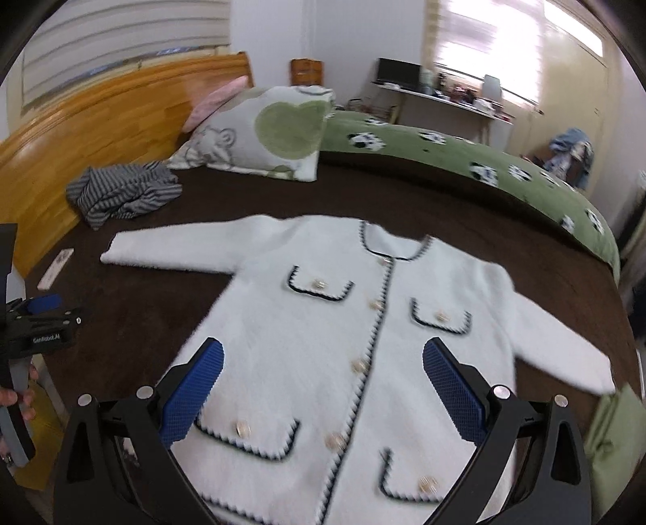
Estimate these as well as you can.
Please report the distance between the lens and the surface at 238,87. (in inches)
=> about 29.6 in
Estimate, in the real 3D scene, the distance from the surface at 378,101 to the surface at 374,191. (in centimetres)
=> about 155.3 cm
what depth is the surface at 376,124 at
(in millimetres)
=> about 812 mm
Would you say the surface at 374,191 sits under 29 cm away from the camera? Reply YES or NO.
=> NO
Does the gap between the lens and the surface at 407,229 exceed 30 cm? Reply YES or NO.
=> YES
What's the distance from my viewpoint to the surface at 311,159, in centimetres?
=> about 72.8 cm
